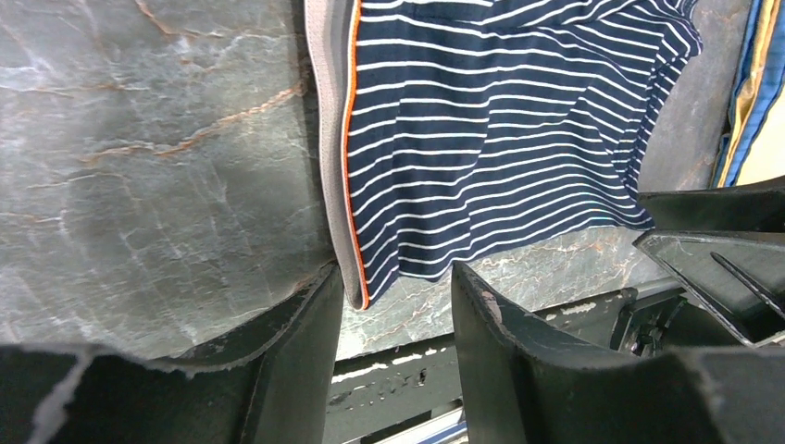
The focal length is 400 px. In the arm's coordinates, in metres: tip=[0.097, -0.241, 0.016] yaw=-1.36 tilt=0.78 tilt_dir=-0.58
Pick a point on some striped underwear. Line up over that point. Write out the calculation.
Striped underwear: pixel (505, 101)
Spot straight below the gripper: (382, 265)
Offset right in the image ≈ 0.066 m
Offset up in the image ≈ 0.059 m
Image right, in the arm's axes = (cos(yaw), sin(yaw)) = (cos(-1.36), sin(-1.36)) = (0.209, -0.978)
Image up, in the arm's axes = (-sin(yaw), cos(yaw)) = (0.978, 0.209)
Move = offset right · image right + offset up · image up = 0.066 · (0.209, -0.978) + 0.059 · (0.978, 0.209) = (0.071, -0.052) m
New position = tip + move = (0.097, -0.241) + (0.071, -0.052) = (0.168, -0.293) m
Length of the move = √(0.071² + (-0.052)²) = 0.088 m
Lined up already (within 0.02 m)? 0.088 ≥ 0.02, so no
